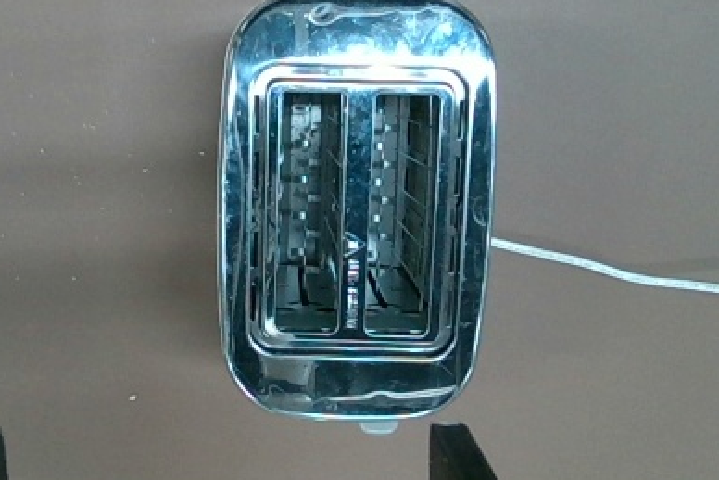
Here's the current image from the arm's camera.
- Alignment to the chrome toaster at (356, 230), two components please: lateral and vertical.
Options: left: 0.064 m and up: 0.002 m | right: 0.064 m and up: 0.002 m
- right: 0.064 m and up: 0.002 m
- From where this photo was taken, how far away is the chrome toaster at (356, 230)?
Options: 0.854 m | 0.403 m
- 0.403 m
